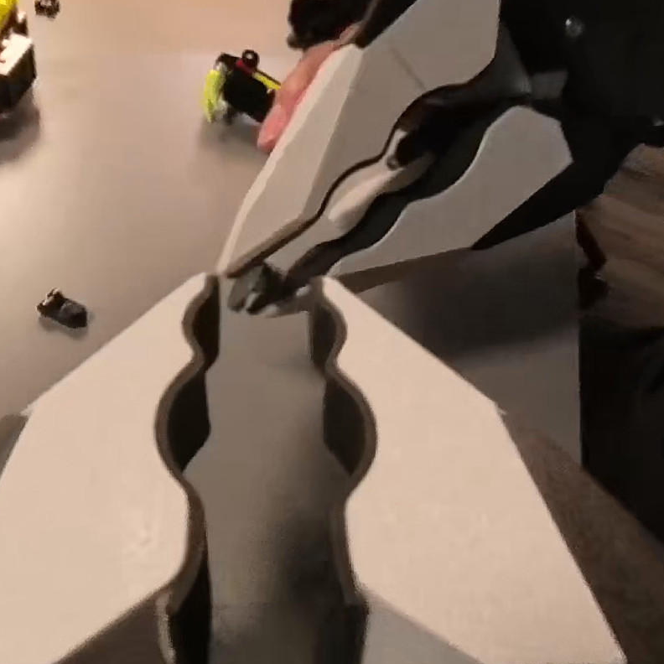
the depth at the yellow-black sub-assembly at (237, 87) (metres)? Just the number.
0.297
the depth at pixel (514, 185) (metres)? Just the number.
0.195
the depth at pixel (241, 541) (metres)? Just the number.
0.175
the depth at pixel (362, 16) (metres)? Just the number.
0.188
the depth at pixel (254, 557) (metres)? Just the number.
0.173
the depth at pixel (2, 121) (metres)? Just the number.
0.255
